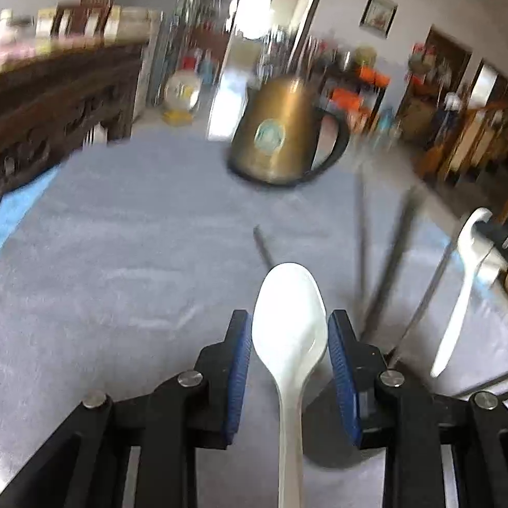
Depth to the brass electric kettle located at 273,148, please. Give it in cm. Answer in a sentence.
The distance from the camera to the brass electric kettle located at 273,148 is 55.3 cm.
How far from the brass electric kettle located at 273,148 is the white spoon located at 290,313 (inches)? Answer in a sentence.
The segment joining the white spoon located at 290,313 and the brass electric kettle located at 273,148 has a length of 18.5 in.
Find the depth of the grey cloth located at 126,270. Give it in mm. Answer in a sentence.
The grey cloth located at 126,270 lies at roughly 339 mm from the camera.
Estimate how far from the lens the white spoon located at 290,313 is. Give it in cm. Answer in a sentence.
The camera is separated from the white spoon located at 290,313 by 12.5 cm.
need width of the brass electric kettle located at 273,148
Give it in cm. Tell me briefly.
The brass electric kettle located at 273,148 measures 20.6 cm across.
